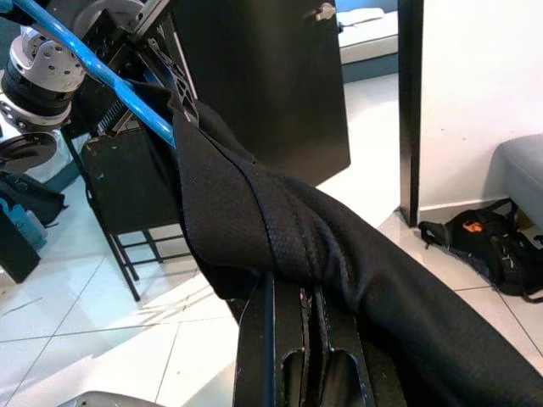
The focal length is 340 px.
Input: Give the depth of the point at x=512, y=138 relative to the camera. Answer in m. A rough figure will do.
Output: 1.10 m
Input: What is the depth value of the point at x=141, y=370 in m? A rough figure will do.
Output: 1.11 m
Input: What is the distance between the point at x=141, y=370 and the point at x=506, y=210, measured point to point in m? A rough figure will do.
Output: 1.33 m
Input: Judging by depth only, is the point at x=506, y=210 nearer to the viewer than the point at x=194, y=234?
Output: no
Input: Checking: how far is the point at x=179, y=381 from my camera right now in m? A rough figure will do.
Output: 1.04 m
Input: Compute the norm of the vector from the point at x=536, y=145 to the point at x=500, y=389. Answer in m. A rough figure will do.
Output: 1.23 m
